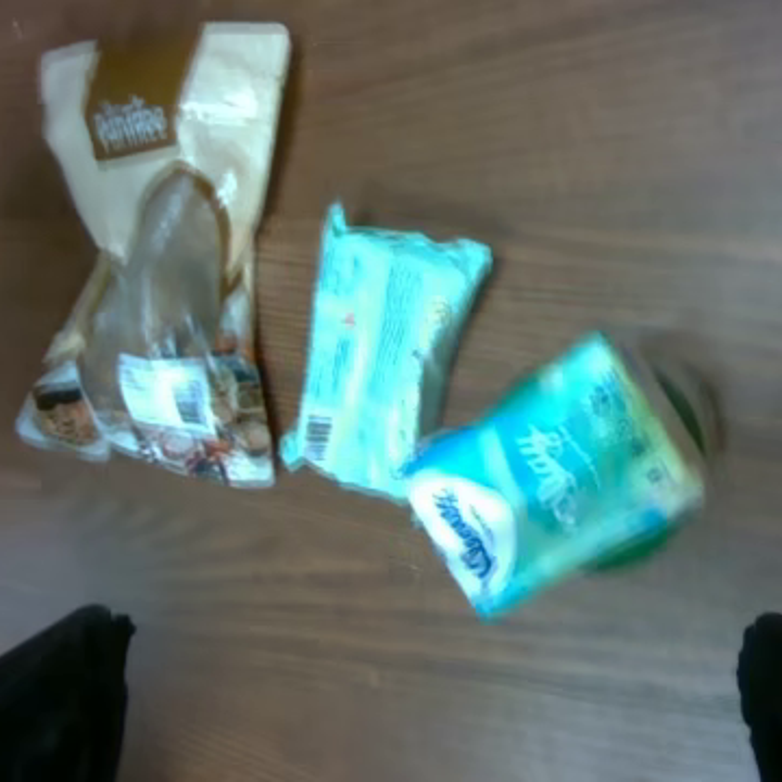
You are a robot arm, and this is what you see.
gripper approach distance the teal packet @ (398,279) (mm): 214
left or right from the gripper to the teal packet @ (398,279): left
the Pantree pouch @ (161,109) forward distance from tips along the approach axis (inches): 11.1
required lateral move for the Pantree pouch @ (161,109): left
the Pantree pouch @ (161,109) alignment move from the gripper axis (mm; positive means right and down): (-138, -53)
